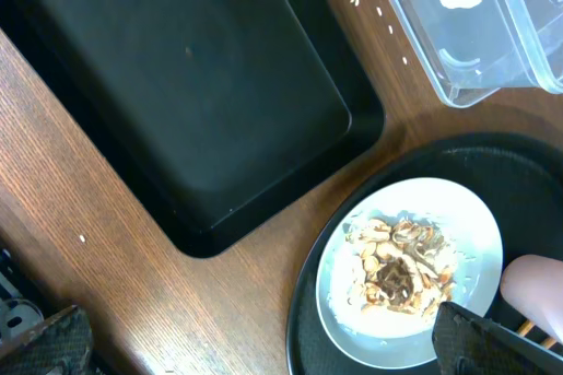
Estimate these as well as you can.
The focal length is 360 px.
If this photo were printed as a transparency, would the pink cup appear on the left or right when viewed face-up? Right.
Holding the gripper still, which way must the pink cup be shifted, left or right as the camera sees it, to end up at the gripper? Left.
